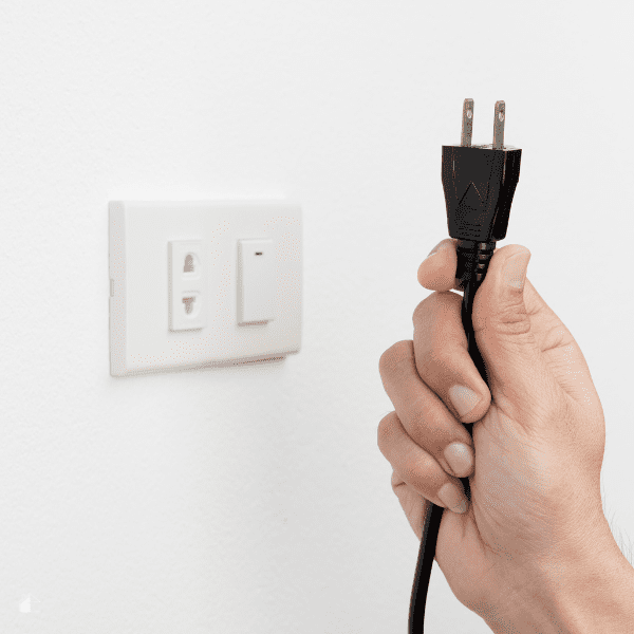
Is it more than 1100 millimetres from the camera to the black electrical plug at pixel x=479, y=192? -> no
Find the distance between the white outlet cover plate and the camera. Report lengths in millimeters. Just the number. -> 532
Camera-to-point x=168, y=288 range in millimeters? Just the number. -> 520
Taking point x=156, y=321 as the reference, how far behind it is point x=596, y=110 in depth in millimeters? Just the number. -> 133
